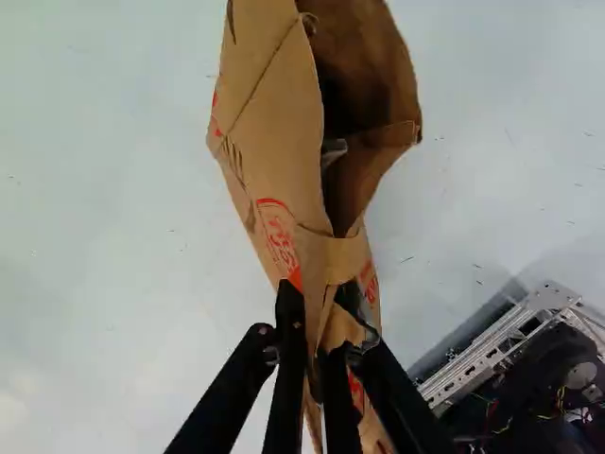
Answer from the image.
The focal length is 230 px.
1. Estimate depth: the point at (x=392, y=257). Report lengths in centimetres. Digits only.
43.9
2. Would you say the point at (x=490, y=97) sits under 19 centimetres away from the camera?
no
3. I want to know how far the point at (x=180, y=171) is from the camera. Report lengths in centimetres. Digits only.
38.9
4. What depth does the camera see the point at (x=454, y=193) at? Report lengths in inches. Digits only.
15.8
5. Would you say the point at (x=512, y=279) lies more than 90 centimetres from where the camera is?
no
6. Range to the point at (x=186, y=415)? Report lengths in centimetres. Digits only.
56.6
